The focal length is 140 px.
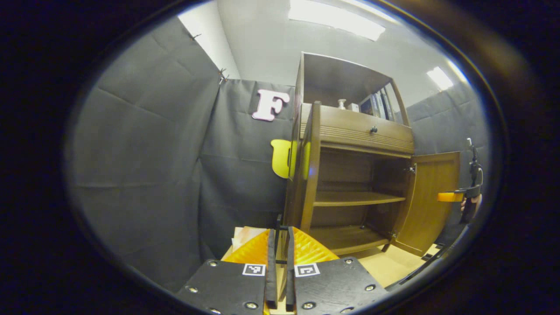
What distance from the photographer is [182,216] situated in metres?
0.592

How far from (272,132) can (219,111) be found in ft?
1.533

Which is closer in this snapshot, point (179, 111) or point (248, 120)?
point (179, 111)

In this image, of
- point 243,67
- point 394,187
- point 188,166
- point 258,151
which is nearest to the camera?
point 394,187

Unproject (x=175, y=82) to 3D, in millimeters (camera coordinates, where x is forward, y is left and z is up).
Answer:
(535, 616, 515)

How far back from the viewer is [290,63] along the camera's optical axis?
177.5 centimetres

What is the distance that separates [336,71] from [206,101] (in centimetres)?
94.5

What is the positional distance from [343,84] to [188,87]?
105.7cm

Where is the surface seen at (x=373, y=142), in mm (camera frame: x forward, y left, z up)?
(456, -370, 72)

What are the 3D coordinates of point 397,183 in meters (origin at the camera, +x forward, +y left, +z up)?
(0.549, -0.653, -0.154)

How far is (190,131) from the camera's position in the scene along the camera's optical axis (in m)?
0.729

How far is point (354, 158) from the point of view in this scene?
0.809 m

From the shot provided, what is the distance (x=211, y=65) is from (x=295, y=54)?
56.74 inches

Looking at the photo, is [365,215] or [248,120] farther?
[248,120]

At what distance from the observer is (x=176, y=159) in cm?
62.2

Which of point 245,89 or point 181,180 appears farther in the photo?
point 245,89

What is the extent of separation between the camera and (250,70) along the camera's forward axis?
202.8cm

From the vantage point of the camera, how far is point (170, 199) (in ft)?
1.772

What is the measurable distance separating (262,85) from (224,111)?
0.462m

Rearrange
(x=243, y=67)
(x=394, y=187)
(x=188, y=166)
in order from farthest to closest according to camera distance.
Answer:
(x=243, y=67) > (x=188, y=166) > (x=394, y=187)

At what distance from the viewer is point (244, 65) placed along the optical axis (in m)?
1.904

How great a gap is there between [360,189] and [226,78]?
5.001 ft

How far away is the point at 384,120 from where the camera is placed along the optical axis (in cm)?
46.7
